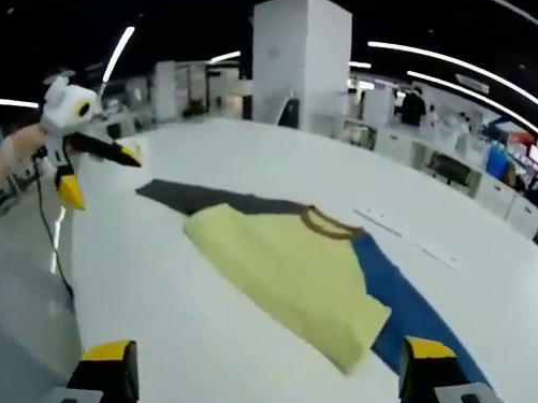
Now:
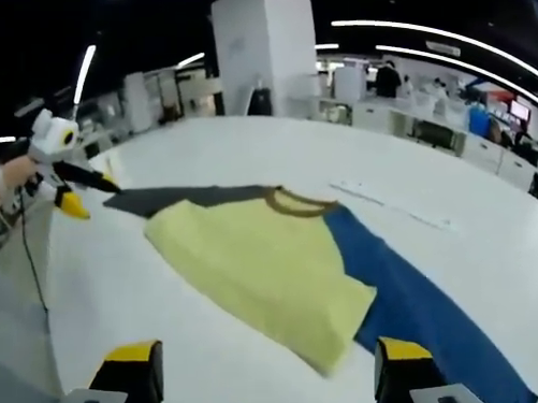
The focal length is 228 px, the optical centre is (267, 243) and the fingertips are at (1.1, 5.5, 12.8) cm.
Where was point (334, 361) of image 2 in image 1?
[355, 363]
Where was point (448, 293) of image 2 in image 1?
[449, 324]
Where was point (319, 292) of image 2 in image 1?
[344, 306]
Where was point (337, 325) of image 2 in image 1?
[358, 334]
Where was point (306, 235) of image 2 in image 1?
[334, 255]
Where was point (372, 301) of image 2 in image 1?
[387, 319]
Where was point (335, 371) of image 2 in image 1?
[354, 372]
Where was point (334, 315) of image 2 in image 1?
[356, 326]
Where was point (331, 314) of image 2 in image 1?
[353, 325]
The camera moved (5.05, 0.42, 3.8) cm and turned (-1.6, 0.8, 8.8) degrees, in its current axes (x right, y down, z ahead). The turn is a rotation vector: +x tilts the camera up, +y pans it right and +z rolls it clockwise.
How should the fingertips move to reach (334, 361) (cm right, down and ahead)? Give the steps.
In image 1: (355, 363)
Lens distortion: too large to triangulate
Depth ~ 17.8 cm
Right of the camera ~ 5.9 cm
Down from the camera ~ 10.5 cm
Offset = (right, down, depth) - fingertips = (5.9, 10.5, 17.8) - (1.1, 5.5, 12.8) = (4.8, 5.0, 5.0) cm
Would the fingertips close on that exact spot? no
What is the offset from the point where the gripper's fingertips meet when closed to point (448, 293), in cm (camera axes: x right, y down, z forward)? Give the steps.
In image 1: (449, 324)
Lens distortion: too large to triangulate
Depth ~ 21.7 cm
Right of the camera ~ 22.8 cm
Down from the camera ~ 6.4 cm
Offset = (right, down, depth) - fingertips = (22.8, 6.4, 21.7) - (1.1, 5.5, 12.8) = (21.7, 0.9, 8.9) cm
Would the fingertips close on that exact spot? no
